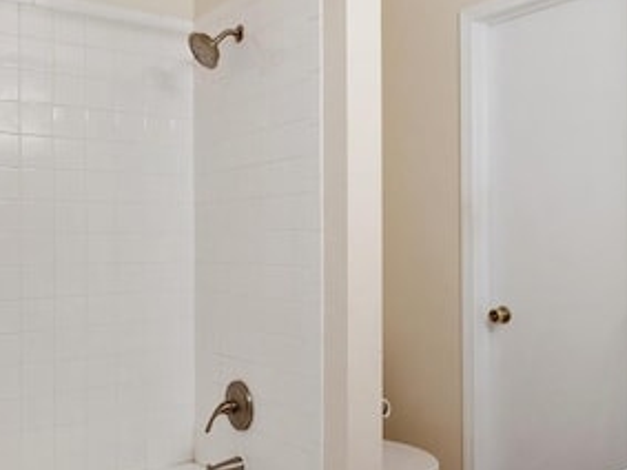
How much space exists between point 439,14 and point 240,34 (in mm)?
876

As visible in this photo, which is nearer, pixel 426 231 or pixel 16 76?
pixel 16 76

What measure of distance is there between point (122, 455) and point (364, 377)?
1.05m

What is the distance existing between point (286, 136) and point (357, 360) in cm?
69

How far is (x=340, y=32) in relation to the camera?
5.89 ft

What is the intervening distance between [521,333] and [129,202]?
148cm

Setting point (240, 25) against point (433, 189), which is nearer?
point (240, 25)

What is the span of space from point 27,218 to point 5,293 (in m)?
0.25

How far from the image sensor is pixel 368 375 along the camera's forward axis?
1790 mm

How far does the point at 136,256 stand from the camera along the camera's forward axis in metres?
2.35

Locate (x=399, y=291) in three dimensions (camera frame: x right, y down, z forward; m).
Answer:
(0.35, 0.24, 2.77)

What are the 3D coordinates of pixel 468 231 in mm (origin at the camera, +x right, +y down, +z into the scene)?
(569, -12, 2477)

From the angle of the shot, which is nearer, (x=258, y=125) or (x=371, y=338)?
(x=371, y=338)

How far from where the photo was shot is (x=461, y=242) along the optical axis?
2.51 meters

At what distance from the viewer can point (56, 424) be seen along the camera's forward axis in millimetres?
2166

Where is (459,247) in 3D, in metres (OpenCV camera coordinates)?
(0.55, 0.05, 2.52)

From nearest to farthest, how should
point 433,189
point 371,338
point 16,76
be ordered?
point 371,338
point 16,76
point 433,189

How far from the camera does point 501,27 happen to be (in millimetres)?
2450

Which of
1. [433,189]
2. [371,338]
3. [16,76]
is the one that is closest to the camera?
[371,338]

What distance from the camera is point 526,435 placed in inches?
94.0

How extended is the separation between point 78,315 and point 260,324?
0.64 meters

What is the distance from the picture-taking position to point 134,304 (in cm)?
234

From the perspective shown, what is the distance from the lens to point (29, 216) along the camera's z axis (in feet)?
6.96
